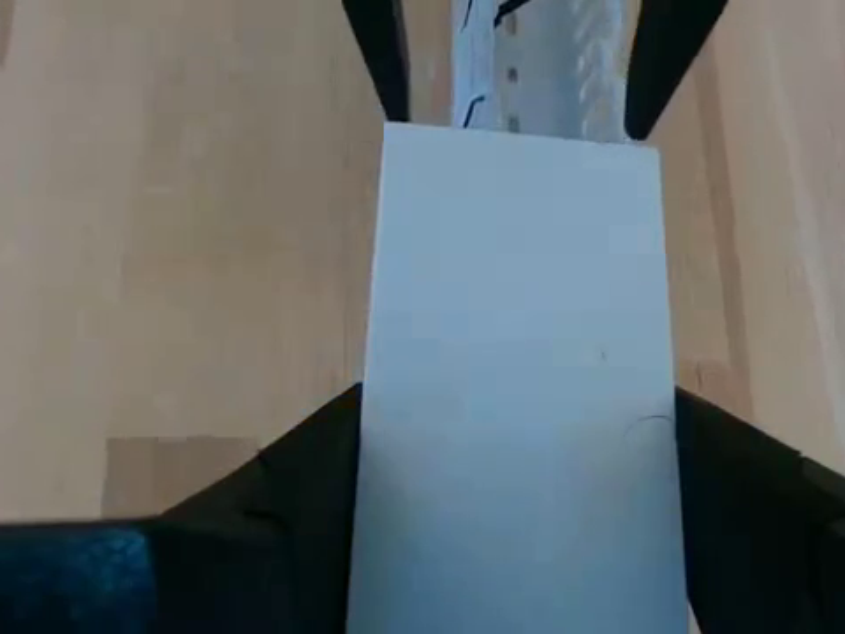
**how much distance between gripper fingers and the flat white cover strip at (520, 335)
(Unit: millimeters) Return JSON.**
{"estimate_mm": 26}

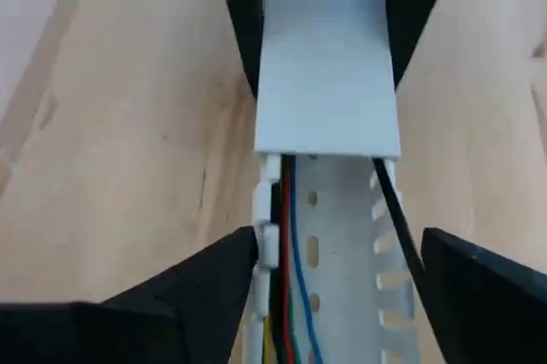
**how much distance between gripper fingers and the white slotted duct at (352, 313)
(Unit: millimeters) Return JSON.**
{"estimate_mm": 40}

